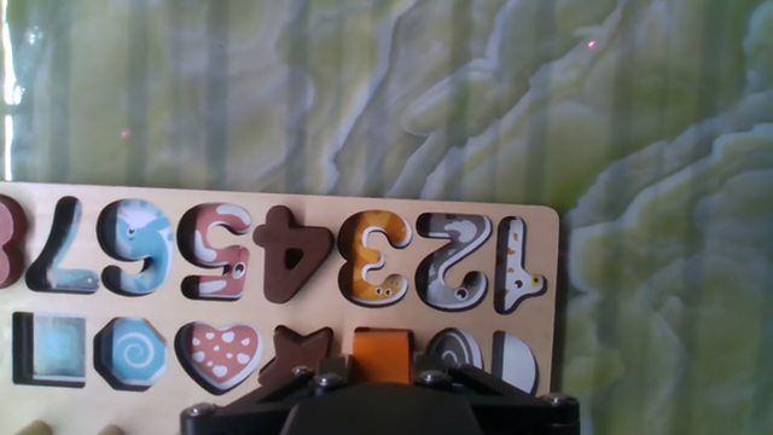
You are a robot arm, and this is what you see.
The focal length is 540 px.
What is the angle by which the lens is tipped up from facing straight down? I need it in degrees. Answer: 4°.
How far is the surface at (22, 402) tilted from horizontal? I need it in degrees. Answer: 1°.
